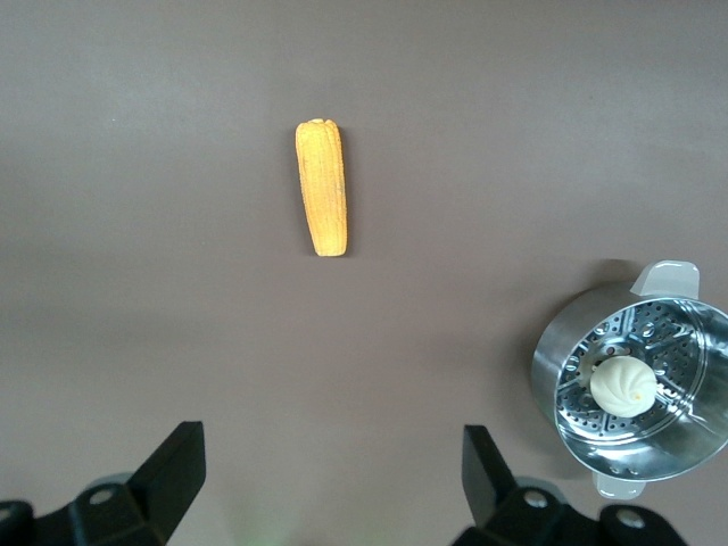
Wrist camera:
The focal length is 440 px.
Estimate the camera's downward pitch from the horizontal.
Roughly 77°
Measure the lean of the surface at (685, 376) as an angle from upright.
Roughly 73°
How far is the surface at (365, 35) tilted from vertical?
Roughly 90°
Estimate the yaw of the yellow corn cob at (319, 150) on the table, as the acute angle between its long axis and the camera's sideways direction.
Roughly 85°
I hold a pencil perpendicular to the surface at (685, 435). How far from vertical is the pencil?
Roughly 80°
